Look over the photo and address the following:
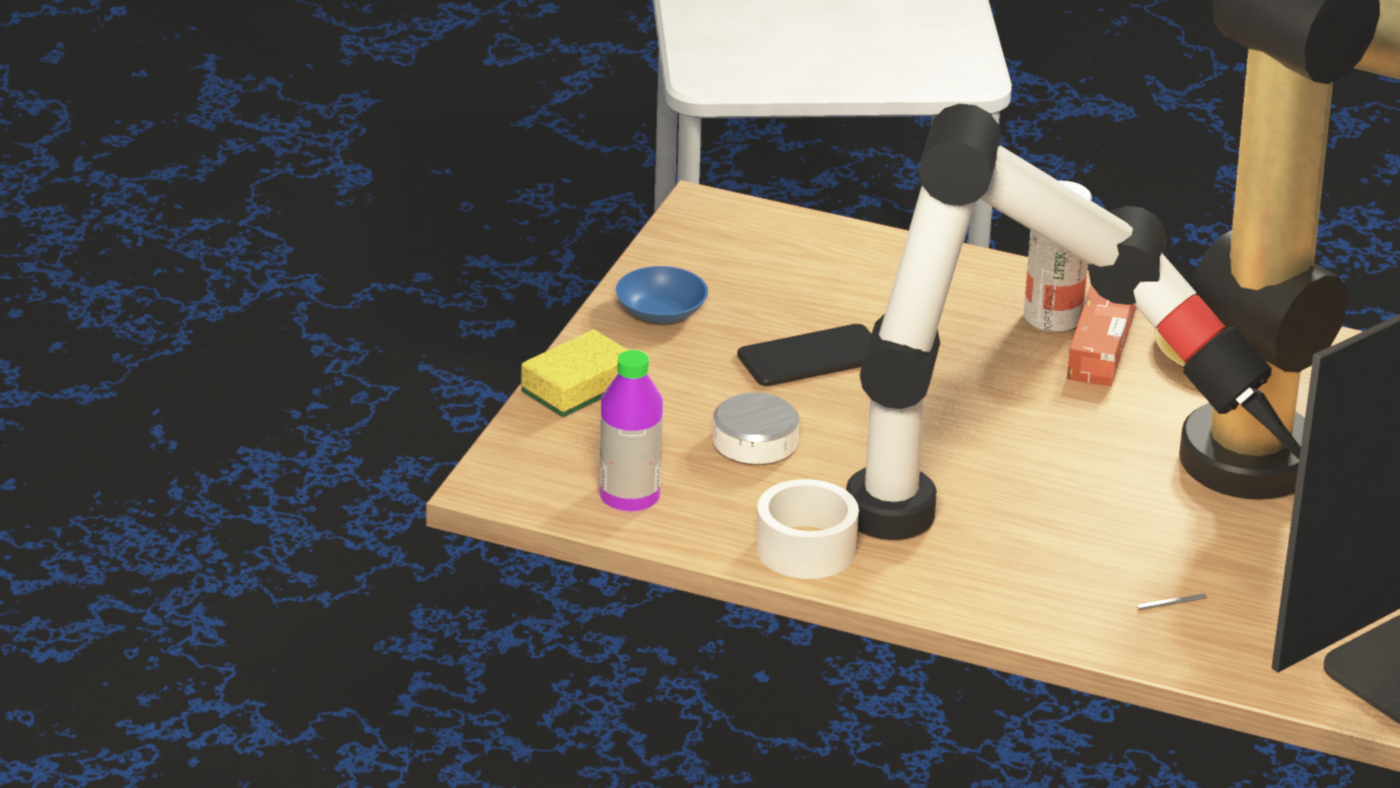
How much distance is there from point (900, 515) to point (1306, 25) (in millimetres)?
608

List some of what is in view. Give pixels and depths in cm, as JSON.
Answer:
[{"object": "phone", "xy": [806, 354], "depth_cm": 412.2}]

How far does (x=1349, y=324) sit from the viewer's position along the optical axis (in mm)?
5541

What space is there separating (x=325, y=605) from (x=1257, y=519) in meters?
1.434

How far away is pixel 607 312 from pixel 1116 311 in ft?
1.723

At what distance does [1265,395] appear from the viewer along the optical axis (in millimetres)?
3905

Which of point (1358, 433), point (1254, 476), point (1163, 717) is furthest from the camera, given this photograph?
point (1163, 717)

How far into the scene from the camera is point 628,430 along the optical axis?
12.614ft

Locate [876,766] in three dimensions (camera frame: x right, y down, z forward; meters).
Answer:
(0.205, 0.433, 4.706)

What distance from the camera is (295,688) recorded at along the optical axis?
4797 millimetres

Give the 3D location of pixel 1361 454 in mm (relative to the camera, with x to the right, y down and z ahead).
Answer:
(563, 51, 3442)

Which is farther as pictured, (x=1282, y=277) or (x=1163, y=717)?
(x=1163, y=717)

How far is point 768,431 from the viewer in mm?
3955

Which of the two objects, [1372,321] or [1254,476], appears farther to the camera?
[1372,321]

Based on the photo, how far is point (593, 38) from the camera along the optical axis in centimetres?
616.2

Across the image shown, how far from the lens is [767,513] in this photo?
381.6cm

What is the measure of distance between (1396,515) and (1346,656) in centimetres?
23.8

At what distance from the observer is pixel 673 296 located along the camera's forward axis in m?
4.214
